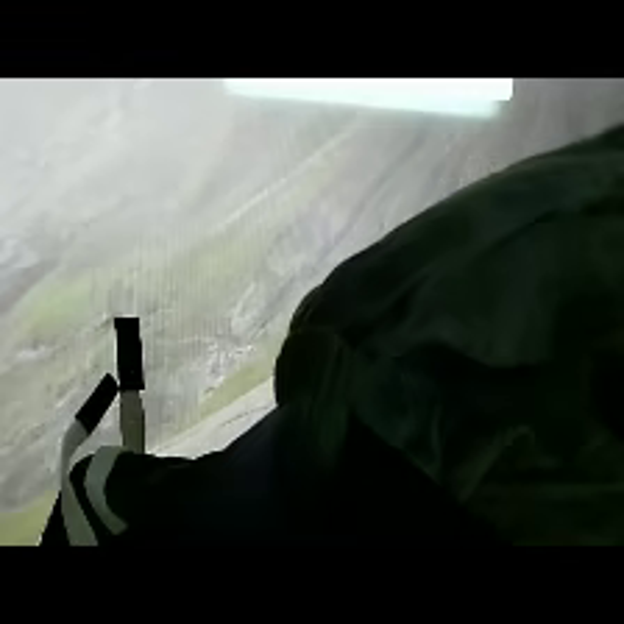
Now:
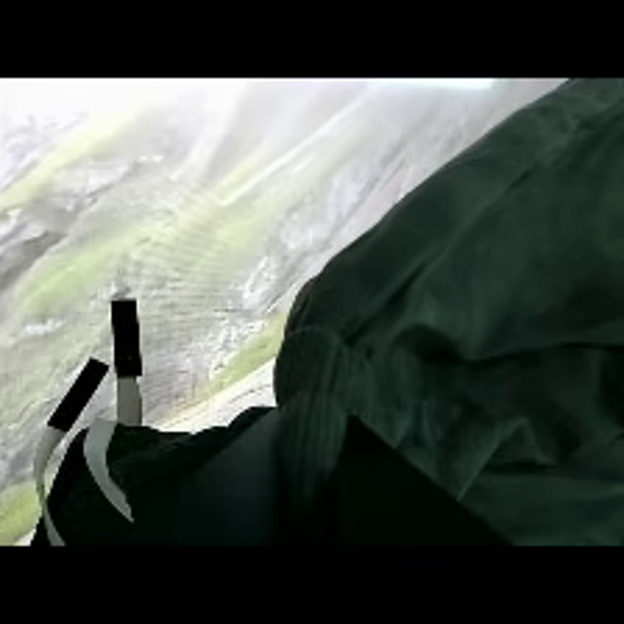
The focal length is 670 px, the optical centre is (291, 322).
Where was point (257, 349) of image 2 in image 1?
[246, 374]
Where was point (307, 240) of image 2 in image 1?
[295, 267]
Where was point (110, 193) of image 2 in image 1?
[102, 222]
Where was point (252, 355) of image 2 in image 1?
[240, 379]
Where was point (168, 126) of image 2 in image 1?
[159, 159]
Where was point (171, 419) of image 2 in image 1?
[162, 443]
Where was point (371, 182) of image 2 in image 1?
[357, 211]
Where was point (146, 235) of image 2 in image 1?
[137, 262]
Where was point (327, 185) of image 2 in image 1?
[314, 213]
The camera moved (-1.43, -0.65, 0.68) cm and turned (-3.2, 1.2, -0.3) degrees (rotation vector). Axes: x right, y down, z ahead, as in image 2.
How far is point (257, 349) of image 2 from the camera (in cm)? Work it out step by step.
In image 1: (246, 374)
Lens distortion: small
Without the rotation = (246, 374) rotated by (3.2, -1.2, 0.3) degrees = (232, 336)
Shift in x = 232 − 257 = -25 px
Pixels from centre = 232 − 291 = -59 px
Depth = (focal length × move right − pixels from centre × move ahead) ÷ shift = (670 × (-1.43) − (-59) × 0.68) ÷ (-25) = (-958.1 − (-40.12)) ÷ (-25) = -917.98 ÷ (-25) = 36.7 cm
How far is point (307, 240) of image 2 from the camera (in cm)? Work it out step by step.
In image 1: (295, 267)
Lens distortion: small
Without the rotation = (295, 267) rotated by (3.2, -1.2, 0.3) degrees = (281, 229)
Shift in x = 281 − 307 = -26 px
Pixels from centre = 281 − 291 = -10 px
Depth = (focal length × move right − pixels from centre × move ahead) ÷ shift = (670 × (-1.43) − (-10) × 0.68) ÷ (-26) = (-958.1 − (-6.8)) ÷ (-26) = -951.3 ÷ (-26) = 36.6 cm
